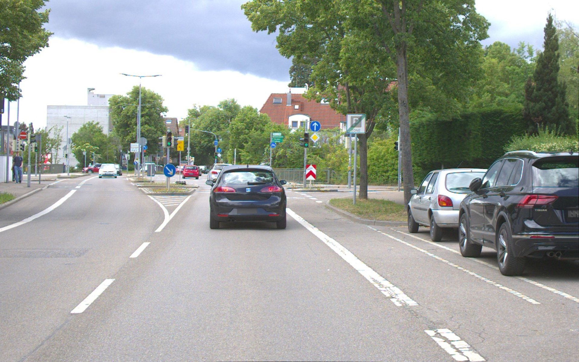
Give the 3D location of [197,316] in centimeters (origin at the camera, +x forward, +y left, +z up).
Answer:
(1038, 90, -139)

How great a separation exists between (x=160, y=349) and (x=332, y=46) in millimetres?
26158

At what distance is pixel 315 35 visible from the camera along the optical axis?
3206cm

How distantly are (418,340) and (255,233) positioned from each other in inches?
521

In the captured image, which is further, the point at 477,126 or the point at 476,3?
the point at 477,126

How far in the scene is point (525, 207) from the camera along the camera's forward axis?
12986 mm

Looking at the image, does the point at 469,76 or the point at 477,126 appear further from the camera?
the point at 477,126

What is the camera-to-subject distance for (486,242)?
1502 centimetres

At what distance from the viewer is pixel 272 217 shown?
22227 mm

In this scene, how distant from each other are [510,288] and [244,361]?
5.63 m

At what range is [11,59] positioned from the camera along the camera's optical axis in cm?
2919

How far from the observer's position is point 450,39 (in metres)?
26.3

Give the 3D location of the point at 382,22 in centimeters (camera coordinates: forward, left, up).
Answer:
(2532, -233, 377)

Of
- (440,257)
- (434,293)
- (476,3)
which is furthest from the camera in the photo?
(476,3)

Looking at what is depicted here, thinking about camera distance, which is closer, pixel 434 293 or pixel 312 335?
pixel 312 335

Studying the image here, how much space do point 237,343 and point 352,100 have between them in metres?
26.6

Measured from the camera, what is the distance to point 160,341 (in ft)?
29.3

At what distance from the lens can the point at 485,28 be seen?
26.0m

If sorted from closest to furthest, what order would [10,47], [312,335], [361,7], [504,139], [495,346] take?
[495,346] < [312,335] < [10,47] < [361,7] < [504,139]

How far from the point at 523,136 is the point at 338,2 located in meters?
8.70

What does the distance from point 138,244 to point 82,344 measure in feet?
34.6

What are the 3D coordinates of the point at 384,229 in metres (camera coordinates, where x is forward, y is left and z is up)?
(23.67, -2.22, -1.19)

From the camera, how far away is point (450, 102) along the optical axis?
106 ft
